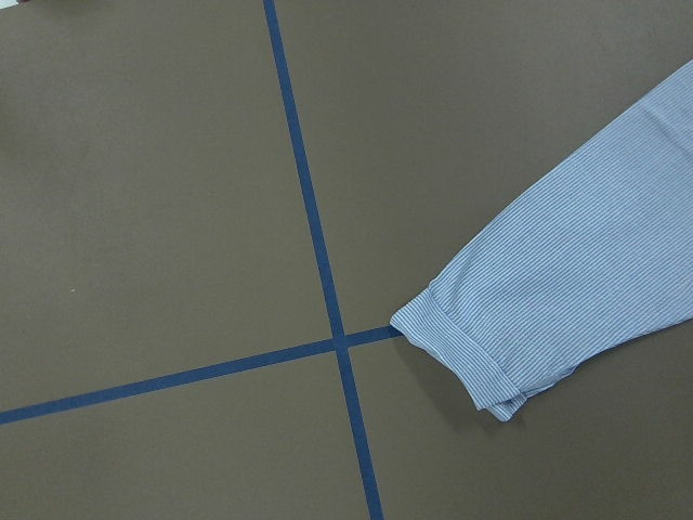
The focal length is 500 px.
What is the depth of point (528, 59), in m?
0.44
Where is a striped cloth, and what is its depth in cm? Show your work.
Position in the image: (580, 268)
Endpoints: (535, 184), (652, 331)
Apparent size = sqrt((652 - 535)**2 + (331 - 184)**2) = 188 px
True size ~ 14.4 cm
Distance from the camera = focal length * true size / apparent size = 500 * 14.4 / 188 = 38.3 cm
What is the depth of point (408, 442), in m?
0.39
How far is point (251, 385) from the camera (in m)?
0.41
